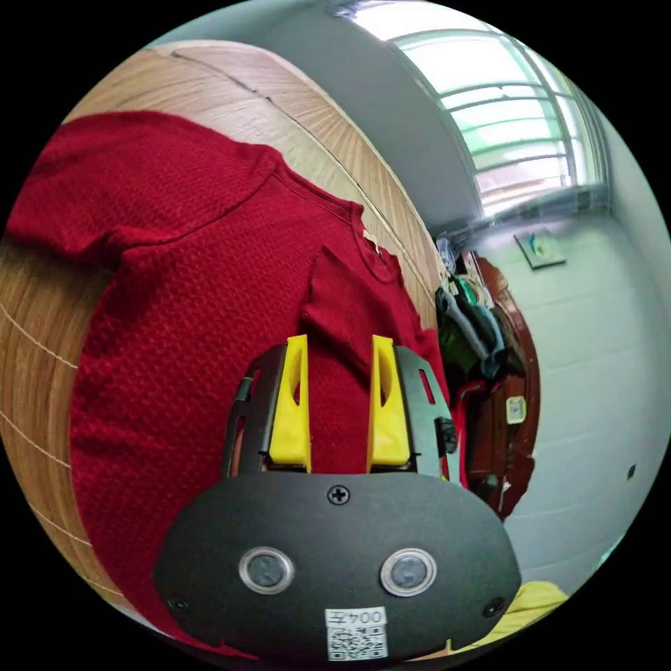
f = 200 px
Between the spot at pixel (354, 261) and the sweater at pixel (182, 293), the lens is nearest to the sweater at pixel (182, 293).
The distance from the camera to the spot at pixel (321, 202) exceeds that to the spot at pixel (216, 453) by 14.4 centimeters.
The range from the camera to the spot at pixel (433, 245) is 128.4 centimeters.
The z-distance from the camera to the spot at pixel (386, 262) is 42.1 centimeters.
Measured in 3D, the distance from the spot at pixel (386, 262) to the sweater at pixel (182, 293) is 40.6 centimeters.
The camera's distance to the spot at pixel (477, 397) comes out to 90.6 centimeters.
